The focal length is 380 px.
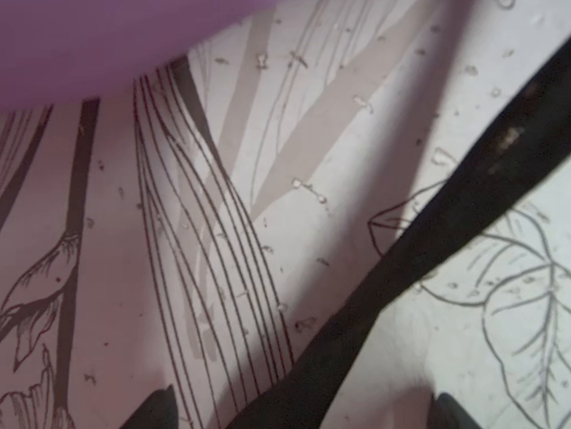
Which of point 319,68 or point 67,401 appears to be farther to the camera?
point 67,401

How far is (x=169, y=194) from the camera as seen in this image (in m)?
0.107

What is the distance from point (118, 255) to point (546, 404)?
0.386ft

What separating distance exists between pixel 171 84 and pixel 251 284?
2.16 inches

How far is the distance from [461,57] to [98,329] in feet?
0.396

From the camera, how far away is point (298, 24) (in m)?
0.094

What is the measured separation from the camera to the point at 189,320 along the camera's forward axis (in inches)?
4.30

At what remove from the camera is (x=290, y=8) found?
0.094 m

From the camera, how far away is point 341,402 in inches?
4.02

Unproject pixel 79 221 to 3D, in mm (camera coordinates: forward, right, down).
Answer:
(114, -60, 2)

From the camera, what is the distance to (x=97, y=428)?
120 mm

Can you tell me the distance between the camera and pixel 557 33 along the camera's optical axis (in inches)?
3.22

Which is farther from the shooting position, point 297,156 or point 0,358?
point 0,358

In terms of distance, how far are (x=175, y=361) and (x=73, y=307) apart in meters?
0.035

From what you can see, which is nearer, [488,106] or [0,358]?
[488,106]

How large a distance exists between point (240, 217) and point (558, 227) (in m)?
0.078

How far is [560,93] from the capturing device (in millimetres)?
82

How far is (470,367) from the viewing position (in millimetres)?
94

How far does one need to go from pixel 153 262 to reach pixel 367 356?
63 millimetres

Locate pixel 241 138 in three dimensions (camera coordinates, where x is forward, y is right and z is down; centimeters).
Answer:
(10.1, -1.2, -1.9)

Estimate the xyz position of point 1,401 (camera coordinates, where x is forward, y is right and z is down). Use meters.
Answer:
(0.127, -0.090, 0.055)
